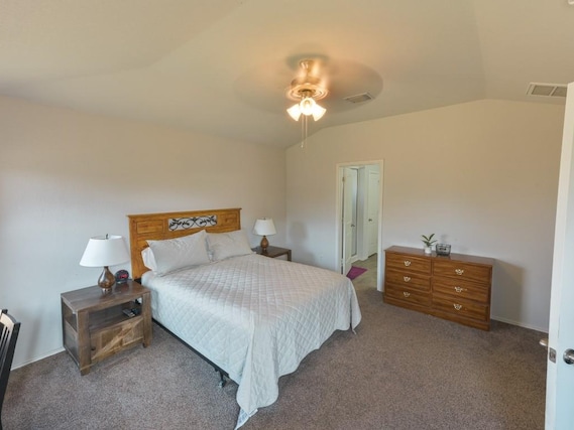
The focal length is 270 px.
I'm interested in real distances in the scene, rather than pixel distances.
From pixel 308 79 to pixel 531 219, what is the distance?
2.84 metres

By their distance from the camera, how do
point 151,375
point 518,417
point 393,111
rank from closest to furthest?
point 518,417 → point 151,375 → point 393,111

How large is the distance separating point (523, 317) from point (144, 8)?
4394 millimetres

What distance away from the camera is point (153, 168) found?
3.17 meters

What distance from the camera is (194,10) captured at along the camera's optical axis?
1.51 metres

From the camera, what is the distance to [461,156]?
3318mm

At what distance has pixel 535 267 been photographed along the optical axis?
9.70ft

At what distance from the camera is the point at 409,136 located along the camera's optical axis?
3.67 meters

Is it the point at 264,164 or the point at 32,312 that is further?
the point at 264,164

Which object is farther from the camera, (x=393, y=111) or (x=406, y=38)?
(x=393, y=111)

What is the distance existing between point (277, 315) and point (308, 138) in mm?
3485

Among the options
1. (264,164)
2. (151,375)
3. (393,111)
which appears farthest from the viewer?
(264,164)

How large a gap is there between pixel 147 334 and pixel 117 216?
4.25 feet

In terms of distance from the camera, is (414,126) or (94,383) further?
(414,126)

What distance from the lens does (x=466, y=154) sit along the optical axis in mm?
3282

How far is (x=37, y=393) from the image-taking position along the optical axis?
6.53 ft

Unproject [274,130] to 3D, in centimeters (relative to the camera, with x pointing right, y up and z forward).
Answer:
(-19, 130, 409)

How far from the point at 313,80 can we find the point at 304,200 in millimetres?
2855

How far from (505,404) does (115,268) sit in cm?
364

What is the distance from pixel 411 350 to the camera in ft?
8.42

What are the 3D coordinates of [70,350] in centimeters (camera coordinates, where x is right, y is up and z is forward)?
(-197, -124, 239)

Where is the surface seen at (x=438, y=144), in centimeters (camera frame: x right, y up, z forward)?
(194, 91, 346)

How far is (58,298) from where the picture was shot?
250 centimetres
